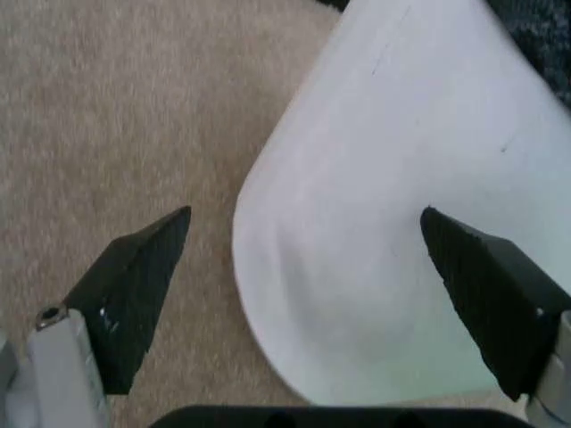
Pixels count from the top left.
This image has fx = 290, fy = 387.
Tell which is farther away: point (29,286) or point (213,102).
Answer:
point (213,102)
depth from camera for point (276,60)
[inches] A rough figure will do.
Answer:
17
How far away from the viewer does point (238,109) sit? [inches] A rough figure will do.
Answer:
14
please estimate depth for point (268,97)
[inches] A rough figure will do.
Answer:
16
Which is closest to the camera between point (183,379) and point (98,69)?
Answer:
point (183,379)
